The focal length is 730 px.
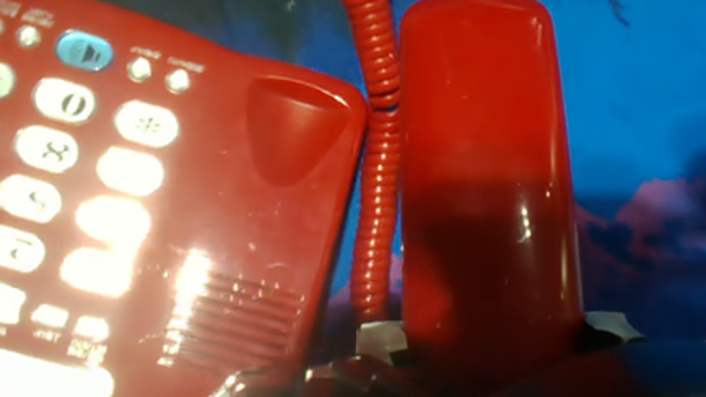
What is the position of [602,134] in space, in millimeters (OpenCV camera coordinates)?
(104, -27, 306)

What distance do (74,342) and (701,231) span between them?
25.2 centimetres

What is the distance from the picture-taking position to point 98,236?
266mm

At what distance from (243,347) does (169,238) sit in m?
0.048

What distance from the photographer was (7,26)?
273 millimetres

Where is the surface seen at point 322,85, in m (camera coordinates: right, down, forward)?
(-0.012, -0.044, 0.284)

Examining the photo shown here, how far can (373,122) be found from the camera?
11.29 inches

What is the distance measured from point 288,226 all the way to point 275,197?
0.039 feet

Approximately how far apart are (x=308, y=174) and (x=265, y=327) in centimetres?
5.9

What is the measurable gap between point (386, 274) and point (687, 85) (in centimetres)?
14.8

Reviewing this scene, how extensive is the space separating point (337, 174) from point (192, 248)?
60 millimetres

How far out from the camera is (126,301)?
0.265 meters

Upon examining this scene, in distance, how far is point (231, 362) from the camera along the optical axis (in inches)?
10.64

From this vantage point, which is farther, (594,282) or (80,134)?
(594,282)

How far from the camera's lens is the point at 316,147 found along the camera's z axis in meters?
0.281

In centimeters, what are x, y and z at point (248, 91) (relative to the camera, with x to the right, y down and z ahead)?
(-4.0, -4.1, 27.9)

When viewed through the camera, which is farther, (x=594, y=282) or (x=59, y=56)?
(x=594, y=282)

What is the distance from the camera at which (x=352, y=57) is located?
0.300 m

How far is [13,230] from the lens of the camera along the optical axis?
0.263 meters

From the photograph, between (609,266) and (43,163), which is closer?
(43,163)

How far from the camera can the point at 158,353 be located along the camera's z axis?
266 millimetres
